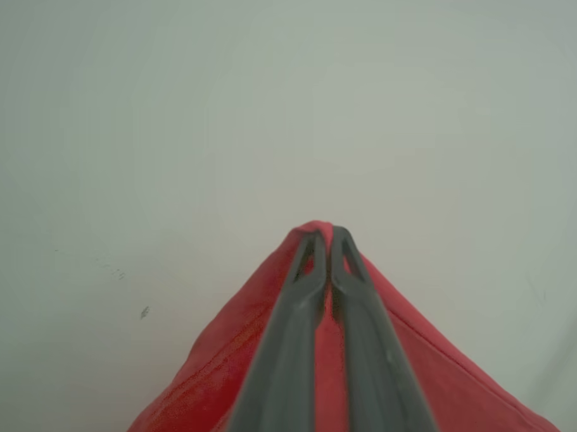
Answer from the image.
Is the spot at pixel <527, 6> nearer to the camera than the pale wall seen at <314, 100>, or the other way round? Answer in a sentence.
The nearer one is the pale wall seen at <314, 100>.

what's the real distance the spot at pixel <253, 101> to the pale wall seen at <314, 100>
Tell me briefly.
Estimated: 5 centimetres.

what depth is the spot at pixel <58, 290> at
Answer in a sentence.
Its depth is about 21 centimetres.

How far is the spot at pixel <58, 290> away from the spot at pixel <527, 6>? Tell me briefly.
Just about 54 centimetres.

